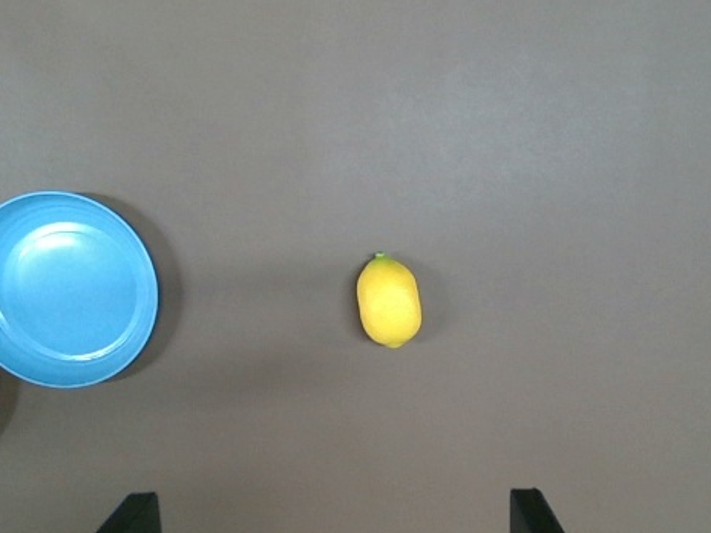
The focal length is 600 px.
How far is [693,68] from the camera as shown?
22.49 inches

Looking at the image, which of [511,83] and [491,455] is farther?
[491,455]

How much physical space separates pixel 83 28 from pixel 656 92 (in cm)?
56.5

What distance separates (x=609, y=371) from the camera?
0.61 meters

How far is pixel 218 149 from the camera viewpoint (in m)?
0.60

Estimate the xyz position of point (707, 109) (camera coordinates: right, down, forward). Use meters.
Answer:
(0.348, -0.156, 0.575)

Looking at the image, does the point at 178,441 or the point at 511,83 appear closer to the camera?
the point at 511,83

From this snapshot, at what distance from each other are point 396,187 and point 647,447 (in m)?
0.39

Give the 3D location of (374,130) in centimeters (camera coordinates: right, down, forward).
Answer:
(1.9, -13.4, 59.0)

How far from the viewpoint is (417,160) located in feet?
1.94

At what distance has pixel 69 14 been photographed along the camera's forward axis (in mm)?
589

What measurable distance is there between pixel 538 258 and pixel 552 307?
0.05 metres

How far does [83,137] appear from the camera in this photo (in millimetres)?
602

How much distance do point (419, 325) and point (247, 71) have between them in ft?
0.98

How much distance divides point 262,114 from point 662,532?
2.026 ft

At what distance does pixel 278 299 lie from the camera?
2.015 ft

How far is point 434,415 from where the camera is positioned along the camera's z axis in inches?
24.49

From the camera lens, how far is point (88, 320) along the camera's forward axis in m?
0.62

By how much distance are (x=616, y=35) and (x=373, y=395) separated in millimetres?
434

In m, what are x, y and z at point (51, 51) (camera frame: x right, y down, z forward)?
(-0.298, -0.211, 0.594)

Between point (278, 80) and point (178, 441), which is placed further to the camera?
point (178, 441)
